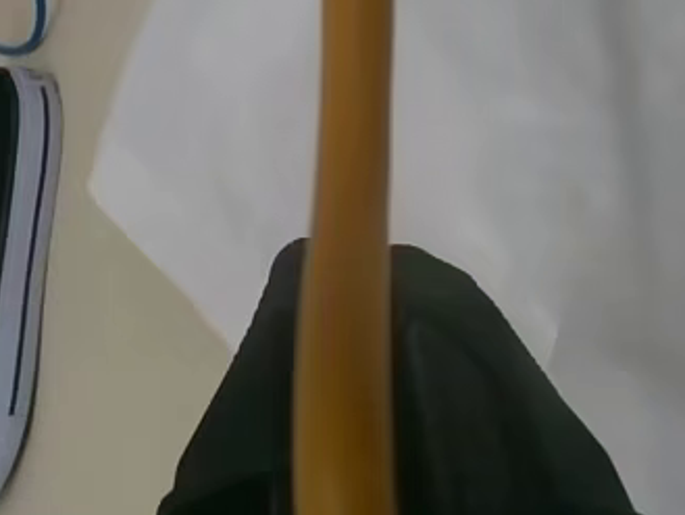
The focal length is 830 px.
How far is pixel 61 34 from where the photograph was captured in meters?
0.418

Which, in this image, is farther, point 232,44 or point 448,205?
point 232,44

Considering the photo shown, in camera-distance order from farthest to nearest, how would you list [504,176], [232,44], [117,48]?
[117,48] → [232,44] → [504,176]

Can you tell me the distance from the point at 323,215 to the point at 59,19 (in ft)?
1.316

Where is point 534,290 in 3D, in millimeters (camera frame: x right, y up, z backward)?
(46, -8, -203)

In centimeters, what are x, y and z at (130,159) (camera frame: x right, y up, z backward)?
(-9.5, 4.4, -36.1)

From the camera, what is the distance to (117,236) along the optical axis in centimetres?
36.9

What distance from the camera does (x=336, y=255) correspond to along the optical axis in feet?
0.223

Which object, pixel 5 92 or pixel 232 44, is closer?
pixel 232 44

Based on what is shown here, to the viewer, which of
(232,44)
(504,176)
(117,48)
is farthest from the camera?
(117,48)

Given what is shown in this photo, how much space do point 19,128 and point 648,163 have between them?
12.46 inches

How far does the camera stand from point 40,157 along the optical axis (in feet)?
1.324

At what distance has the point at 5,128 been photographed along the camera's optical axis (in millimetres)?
396

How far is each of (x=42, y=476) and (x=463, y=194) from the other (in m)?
0.300

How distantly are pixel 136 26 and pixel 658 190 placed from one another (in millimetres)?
259

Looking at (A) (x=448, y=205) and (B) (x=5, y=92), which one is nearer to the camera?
(A) (x=448, y=205)

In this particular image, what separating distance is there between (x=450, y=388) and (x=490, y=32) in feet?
0.519

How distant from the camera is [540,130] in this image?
0.650 feet

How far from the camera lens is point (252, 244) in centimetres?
28.3

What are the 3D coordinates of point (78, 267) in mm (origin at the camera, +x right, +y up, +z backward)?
(-129, -5, -394)

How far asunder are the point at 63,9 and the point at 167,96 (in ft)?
0.423

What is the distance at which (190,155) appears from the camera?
319 millimetres

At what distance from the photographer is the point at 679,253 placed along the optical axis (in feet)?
0.582
